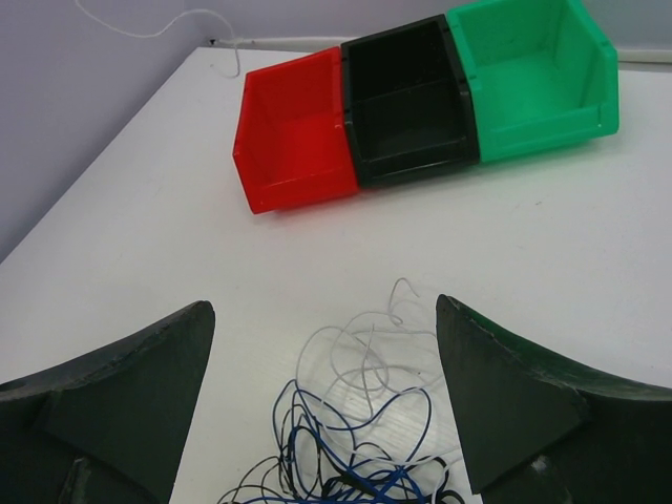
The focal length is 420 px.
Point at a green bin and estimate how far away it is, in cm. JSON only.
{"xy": [540, 63], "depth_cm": 46.9}
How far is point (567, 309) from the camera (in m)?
0.325
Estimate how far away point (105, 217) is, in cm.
56.8
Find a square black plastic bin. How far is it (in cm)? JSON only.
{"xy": [406, 95], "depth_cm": 51.2}
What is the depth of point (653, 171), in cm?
36.5
